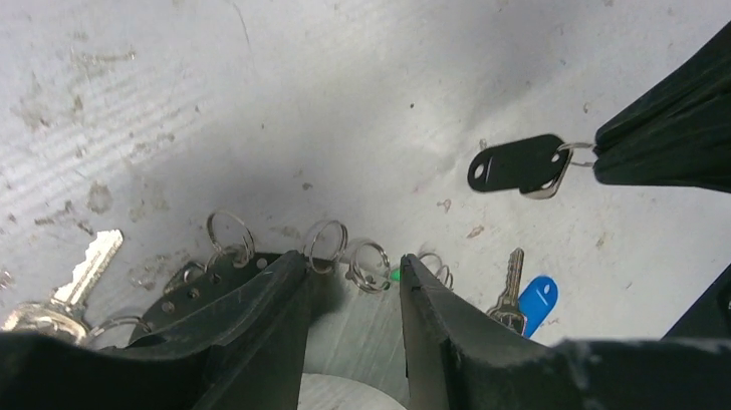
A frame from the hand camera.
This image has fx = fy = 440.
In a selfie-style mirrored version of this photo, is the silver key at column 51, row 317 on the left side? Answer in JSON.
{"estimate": "no"}
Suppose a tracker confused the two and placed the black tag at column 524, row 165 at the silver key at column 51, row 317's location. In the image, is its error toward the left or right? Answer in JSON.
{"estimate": "left"}
